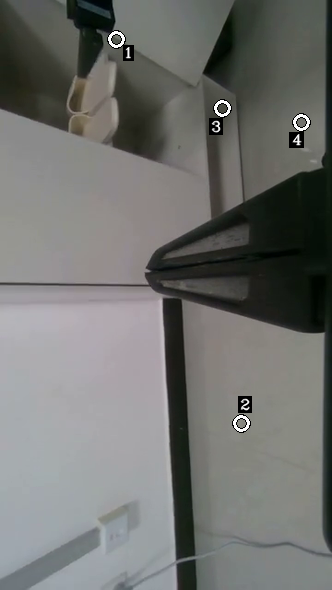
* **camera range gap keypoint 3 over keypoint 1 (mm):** 236
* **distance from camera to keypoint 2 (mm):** 738
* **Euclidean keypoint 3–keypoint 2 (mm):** 801
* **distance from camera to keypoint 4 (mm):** 642
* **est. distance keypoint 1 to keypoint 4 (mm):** 406
